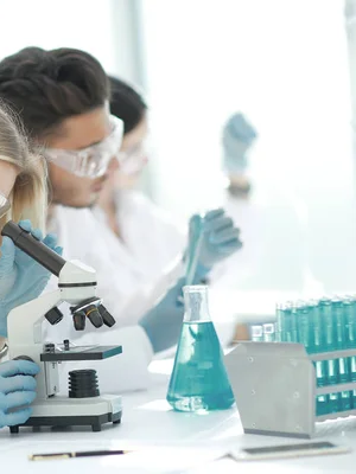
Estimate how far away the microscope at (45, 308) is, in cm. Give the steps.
Edge pixels: (6, 222), (16, 433)
Actual span: about 32.7 cm
Span in the image = sqrt((16 - 6)^2 + (433 - 222)^2) = 211 px
Focal length: about 1610 px
Distance = focal length * actual span / span in the image = 1610 * 32.7 / 211 = 249.5 cm
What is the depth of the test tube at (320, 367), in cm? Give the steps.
Edge pixels: (316, 300), (320, 413)
Actual span: about 16.5 cm
Span in the image = sqrt((320 - 316)^2 + (413 - 300)^2) = 113 px
Distance = focal length * actual span / span in the image = 1610 * 16.5 / 113 = 235.1 cm
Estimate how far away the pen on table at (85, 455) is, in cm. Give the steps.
Edge pixels: (28, 457), (129, 451)
Actual span: about 14.4 cm
Span in the image = sqrt((129 - 28)^2 + (457 - 451)^2) = 101 px
Distance = focal length * actual span / span in the image = 1610 * 14.4 / 101 = 229.5 cm
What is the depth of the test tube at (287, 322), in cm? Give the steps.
Edge pixels: (285, 301), (287, 342)
Actual span: about 6.0 cm
Span in the image = sqrt((287 - 285)^2 + (342 - 301)^2) = 41 px
Distance = focal length * actual span / span in the image = 1610 * 6.0 / 41 = 235.6 cm
